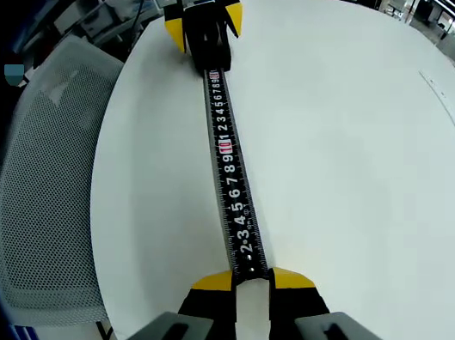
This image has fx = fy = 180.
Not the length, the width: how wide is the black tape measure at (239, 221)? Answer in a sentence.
From the image, the width of the black tape measure at (239, 221) is estimated at 2.3 cm.
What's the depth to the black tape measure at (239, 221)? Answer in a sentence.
The black tape measure at (239, 221) has a depth from the camera of 12.3 cm.
